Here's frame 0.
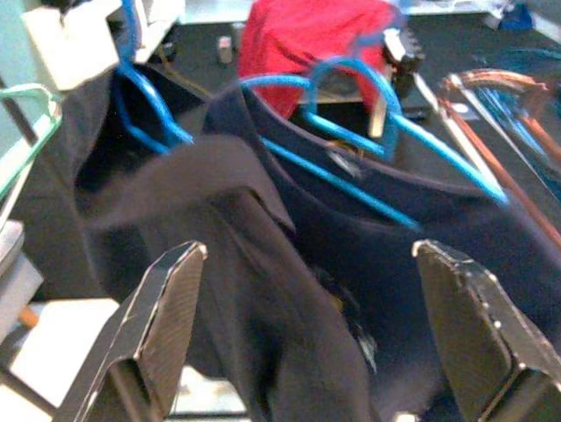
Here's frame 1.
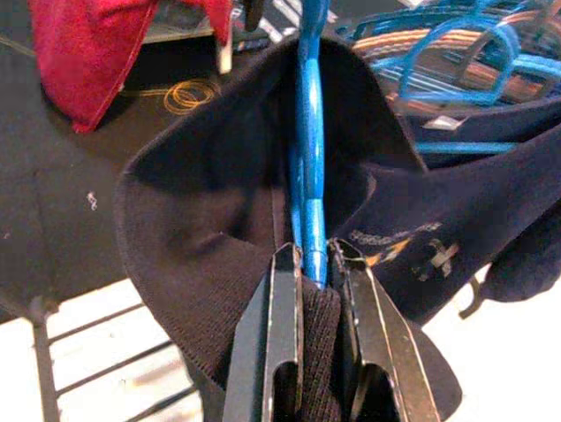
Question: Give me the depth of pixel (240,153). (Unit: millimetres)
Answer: ~137 mm

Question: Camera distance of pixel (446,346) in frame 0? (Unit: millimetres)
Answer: ~91 mm

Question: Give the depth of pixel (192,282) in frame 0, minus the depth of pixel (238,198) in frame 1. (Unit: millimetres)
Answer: -49 mm

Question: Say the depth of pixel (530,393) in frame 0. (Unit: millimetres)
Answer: ~67 mm

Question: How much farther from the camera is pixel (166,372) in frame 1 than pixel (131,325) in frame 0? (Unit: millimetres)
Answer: 747 mm

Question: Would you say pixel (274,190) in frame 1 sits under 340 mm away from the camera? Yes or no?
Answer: yes

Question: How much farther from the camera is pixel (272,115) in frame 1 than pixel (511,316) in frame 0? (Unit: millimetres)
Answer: 62 mm

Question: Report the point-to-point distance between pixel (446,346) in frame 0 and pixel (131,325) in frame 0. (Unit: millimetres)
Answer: ~76 mm

